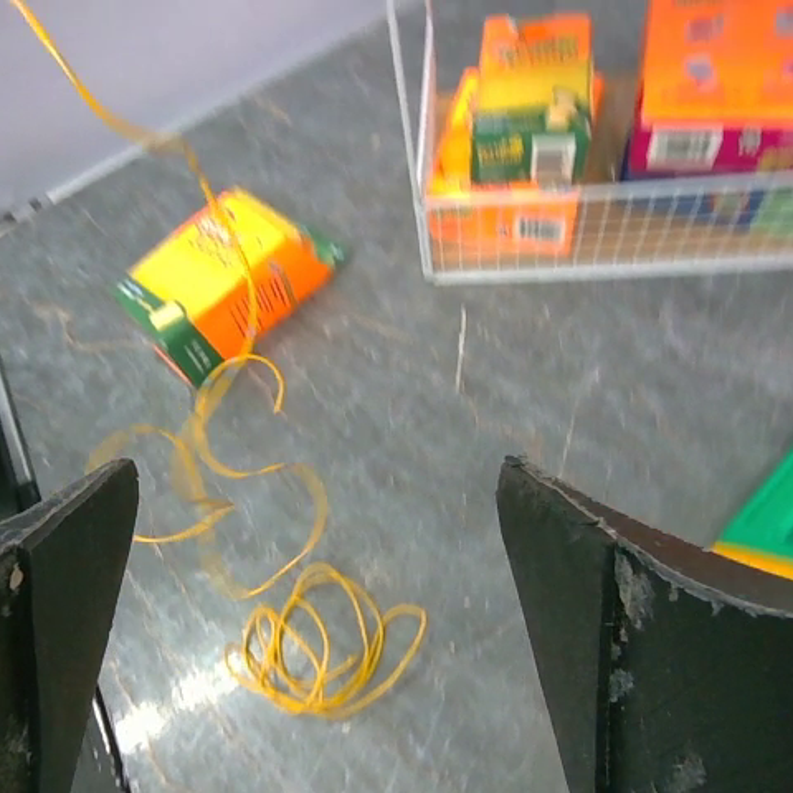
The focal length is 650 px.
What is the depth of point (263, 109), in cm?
62.4
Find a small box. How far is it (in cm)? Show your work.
Pixel: (537, 70)
Endpoints: (477, 97), (591, 101)
Size in pixels = √((591 − 477)² + (101 − 97)²) = 114 px
Physical size ≈ 7.0 cm
Depth = focal length × physical size ÷ size in pixels = 650 × 7.0 ÷ 114 = 39.9 cm
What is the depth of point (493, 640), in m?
0.359
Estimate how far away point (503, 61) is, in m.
0.431
